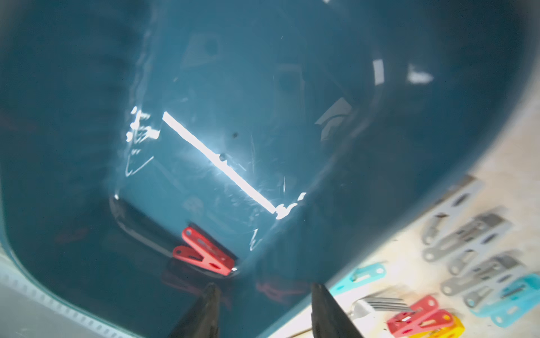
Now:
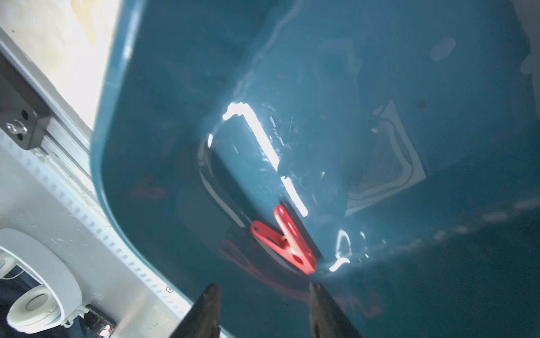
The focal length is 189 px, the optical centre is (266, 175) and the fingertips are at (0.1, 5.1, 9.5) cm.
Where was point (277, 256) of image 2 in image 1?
[202, 270]
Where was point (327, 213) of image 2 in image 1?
[233, 222]
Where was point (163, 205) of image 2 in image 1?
[90, 247]
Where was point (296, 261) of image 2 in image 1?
[214, 268]
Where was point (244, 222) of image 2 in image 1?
[171, 251]
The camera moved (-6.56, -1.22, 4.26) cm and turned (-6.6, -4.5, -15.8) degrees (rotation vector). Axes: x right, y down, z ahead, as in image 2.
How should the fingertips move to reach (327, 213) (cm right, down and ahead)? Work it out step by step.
Match in image 1: (233, 222)
Lens distortion: small
With the camera's turn undone = (233, 222) rotated by (6.6, 4.5, 15.8) degrees = (240, 191)
Disparity in x = 240 − 327 = -87 px
Pixels from centre = 240 − 266 = -26 px
Depth = (focal length × move right − pixels from centre × move ahead) / disparity = (189 × (-6.56) − (-26) × 4.26) / (-87) = (-1239.84 − (-110.76)) / (-87) = -1129.08 / (-87) = 13.0 cm
Right of the camera ≈ 4.2 cm
Down from the camera ≈ 2.4 cm
Offset = (right, down, depth) − fingertips = (4.2, 2.4, 13.0) − (0.1, 5.1, 9.5) = (4.1, -2.7, 3.5) cm
Would closing now pinch that exact spot? no
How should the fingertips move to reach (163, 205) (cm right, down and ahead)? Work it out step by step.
Match in image 1: (90, 247)
Lens distortion: small
With the camera's turn undone = (90, 247) rotated by (6.6, 4.5, 15.8) degrees = (110, 176)
Disparity in x = 110 − 163 = -53 px
Pixels from centre = 110 − 266 = -156 px
Depth = (focal length × move right − pixels from centre × move ahead) / disparity = (189 × (-6.56) − (-156) × 4.26) / (-53) = (-1239.84 − (-664.56)) / (-53) = -575.28 / (-53) = 10.9 cm
Right of the camera = (x − centre x) × depth / focal length = (163 − 266) × 10.9 / 189 = -5.9 cm
Down from the camera = (y − centre y) × depth / focal length = (205 − 175) × 10.9 / 189 = 1.7 cm
Offset = (right, down, depth) − fingertips = (-5.9, 1.7, 10.9) − (0.1, 5.1, 9.5) = (-6.0, -3.4, 1.4) cm
Would closing now pinch that exact spot? no
